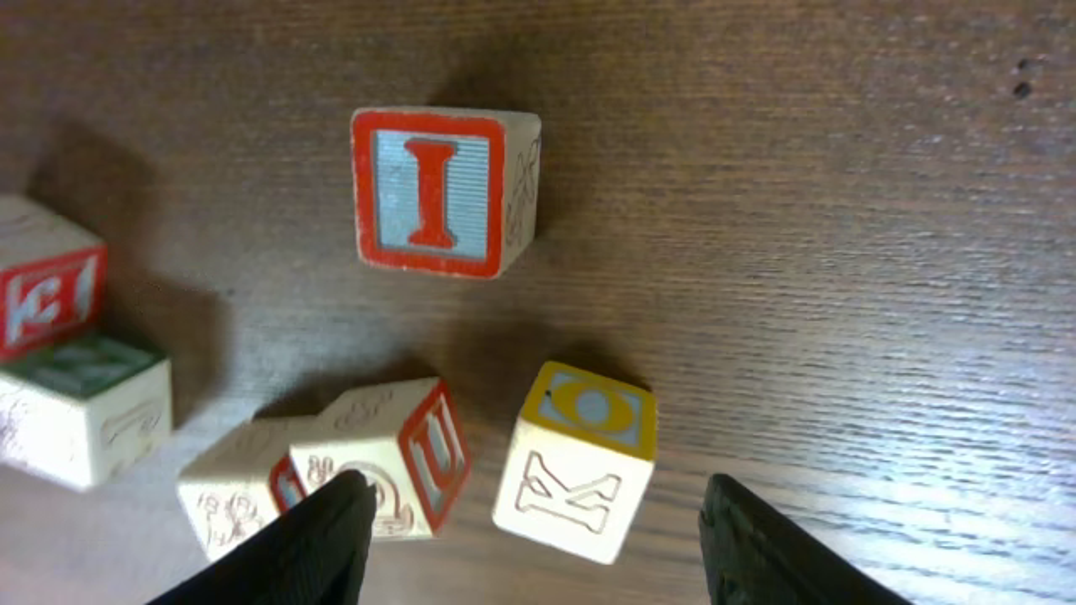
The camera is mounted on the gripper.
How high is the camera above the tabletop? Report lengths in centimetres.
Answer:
It's 12.6 centimetres up.
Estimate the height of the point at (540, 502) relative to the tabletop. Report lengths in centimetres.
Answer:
It's 3.1 centimetres up.
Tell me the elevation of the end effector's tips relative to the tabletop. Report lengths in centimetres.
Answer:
I'd estimate 5.1 centimetres.
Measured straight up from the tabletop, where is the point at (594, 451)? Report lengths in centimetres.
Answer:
It's 3.1 centimetres up.
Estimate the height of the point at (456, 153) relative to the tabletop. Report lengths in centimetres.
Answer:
Its height is 3.1 centimetres.
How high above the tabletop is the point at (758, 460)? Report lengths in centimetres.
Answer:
Its height is 0.0 centimetres.
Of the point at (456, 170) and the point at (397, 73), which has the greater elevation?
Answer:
It's the point at (456, 170).
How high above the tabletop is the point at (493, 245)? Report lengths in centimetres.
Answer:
It's 3.0 centimetres up.
